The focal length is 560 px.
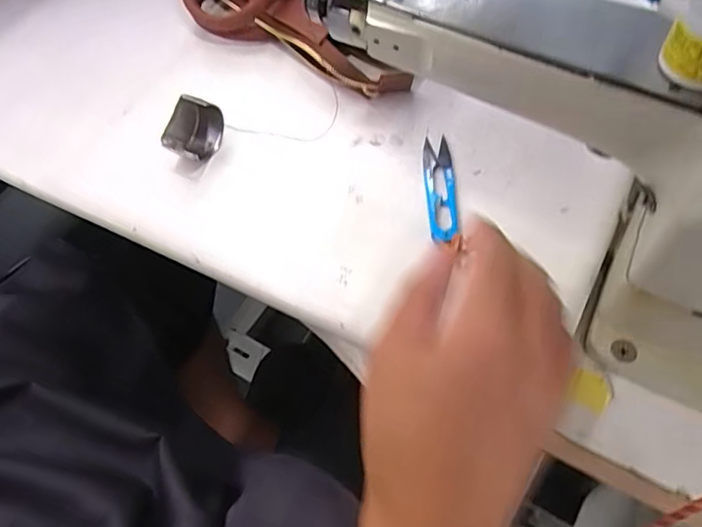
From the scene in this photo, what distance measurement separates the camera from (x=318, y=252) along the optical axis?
1.264ft

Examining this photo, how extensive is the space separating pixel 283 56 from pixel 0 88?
262mm

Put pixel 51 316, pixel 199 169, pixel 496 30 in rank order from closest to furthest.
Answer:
pixel 496 30 < pixel 199 169 < pixel 51 316

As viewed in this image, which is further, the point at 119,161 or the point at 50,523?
the point at 119,161

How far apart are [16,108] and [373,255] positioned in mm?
357

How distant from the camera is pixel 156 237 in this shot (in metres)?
0.402

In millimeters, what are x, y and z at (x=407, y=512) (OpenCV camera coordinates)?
(22, 95, 212)

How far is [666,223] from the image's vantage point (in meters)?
0.281

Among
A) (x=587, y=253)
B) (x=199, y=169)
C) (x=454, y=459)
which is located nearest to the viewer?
(x=454, y=459)

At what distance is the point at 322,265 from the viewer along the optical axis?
375 mm

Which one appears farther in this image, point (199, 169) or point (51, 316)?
point (51, 316)

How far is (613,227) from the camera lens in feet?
1.225

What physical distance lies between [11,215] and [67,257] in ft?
1.488

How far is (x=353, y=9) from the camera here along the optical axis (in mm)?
318

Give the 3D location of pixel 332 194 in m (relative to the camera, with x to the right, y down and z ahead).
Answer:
(-0.014, -0.051, 0.412)

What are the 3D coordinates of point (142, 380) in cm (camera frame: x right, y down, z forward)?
(-21.0, 11.8, 56.0)

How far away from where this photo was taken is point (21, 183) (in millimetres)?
442

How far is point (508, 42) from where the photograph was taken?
0.278m

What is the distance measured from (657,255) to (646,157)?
51mm

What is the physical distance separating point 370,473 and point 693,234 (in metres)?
0.186

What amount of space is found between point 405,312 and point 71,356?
41.2cm

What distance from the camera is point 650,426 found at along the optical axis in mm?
330

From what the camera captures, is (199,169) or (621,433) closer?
(621,433)
